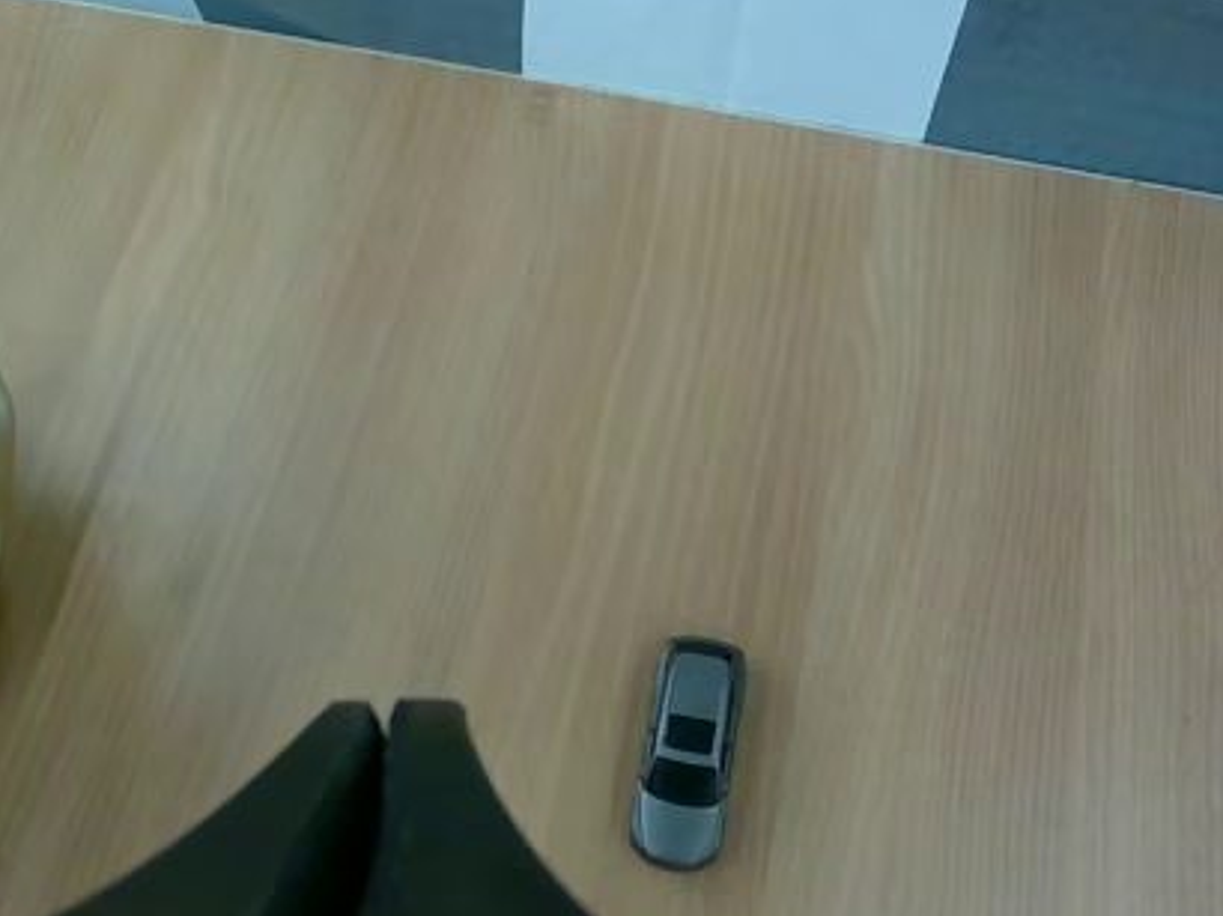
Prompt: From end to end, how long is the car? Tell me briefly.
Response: I'd put the car at 0.065 metres.

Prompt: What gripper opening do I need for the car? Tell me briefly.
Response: Something like 0.025 metres.

